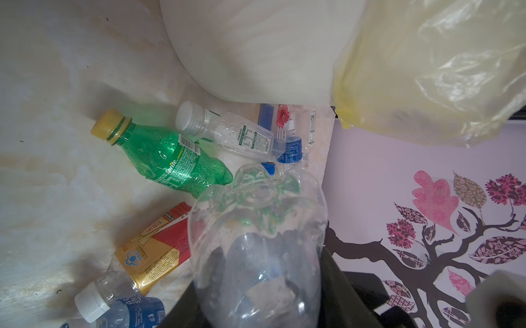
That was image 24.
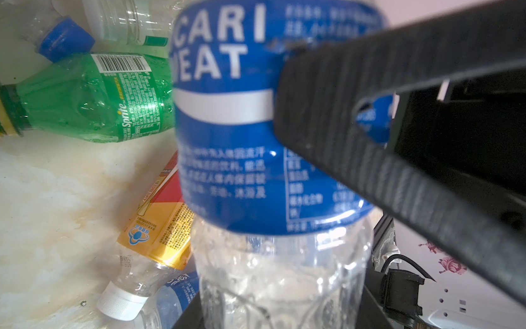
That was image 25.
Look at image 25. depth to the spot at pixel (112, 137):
6 in.
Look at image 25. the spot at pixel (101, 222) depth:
7 in.
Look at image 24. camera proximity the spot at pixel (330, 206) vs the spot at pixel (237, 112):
The spot at pixel (237, 112).
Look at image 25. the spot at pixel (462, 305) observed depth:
13 in.
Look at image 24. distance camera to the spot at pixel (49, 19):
6 in.
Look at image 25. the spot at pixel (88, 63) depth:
6 in.
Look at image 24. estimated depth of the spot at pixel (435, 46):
4 in.
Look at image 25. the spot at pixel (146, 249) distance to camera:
6 in.
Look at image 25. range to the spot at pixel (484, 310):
12 in.
